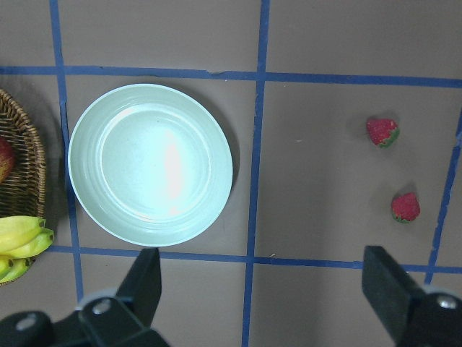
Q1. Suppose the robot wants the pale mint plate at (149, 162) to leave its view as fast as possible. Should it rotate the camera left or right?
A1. right

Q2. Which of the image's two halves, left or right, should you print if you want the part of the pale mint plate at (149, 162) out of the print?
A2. right

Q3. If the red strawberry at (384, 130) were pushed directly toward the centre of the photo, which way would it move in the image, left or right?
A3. left

